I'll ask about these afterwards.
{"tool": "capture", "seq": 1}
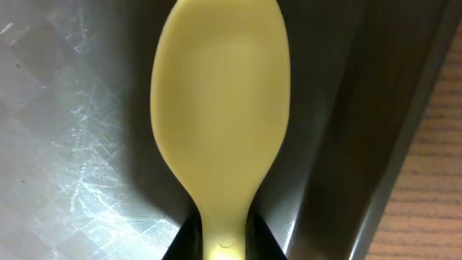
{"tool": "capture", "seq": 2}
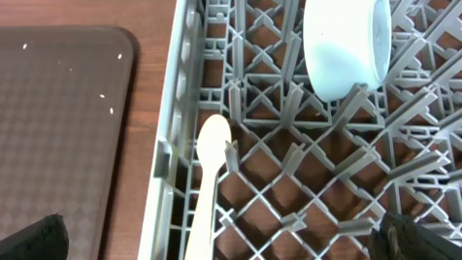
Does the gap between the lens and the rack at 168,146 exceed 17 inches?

No.

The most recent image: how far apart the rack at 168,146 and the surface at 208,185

2.6 inches.

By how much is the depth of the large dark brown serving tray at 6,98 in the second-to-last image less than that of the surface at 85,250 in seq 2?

9.1 inches.

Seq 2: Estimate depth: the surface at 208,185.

11.8 inches.

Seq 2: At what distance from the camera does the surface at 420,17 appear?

14.6 inches.

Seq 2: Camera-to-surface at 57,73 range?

15.2 inches.

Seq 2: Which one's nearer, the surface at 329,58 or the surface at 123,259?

The surface at 329,58.

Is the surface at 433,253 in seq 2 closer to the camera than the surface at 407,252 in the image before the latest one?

Yes.

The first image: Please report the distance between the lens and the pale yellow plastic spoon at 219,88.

2.9 inches.

